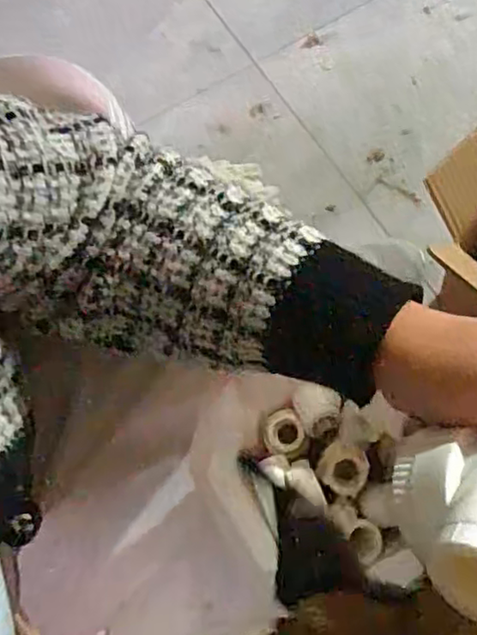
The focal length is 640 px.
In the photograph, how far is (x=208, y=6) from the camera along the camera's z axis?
1051 millimetres

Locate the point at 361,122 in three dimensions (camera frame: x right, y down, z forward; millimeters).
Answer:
(212, -336, 1037)

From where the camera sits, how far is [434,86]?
1004 millimetres

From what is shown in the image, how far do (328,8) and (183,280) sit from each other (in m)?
0.876

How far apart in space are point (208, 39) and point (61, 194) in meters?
0.846

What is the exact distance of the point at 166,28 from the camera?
106.2 cm

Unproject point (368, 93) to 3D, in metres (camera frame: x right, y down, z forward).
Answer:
(0.222, -0.384, 1.023)

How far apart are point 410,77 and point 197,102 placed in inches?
14.24

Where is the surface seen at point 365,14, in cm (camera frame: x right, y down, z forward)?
(21.7, -52.0, 101.1)

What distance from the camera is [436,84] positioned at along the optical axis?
39.49 inches

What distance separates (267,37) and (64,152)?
83.0 centimetres

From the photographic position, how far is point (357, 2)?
1.014m

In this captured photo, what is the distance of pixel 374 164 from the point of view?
0.934 meters

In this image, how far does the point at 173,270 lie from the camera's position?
317 mm

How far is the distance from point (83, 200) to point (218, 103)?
29.83 inches

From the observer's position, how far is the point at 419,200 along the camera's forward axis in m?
0.903

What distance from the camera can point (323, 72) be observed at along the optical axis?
1.022 meters

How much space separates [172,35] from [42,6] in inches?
10.19
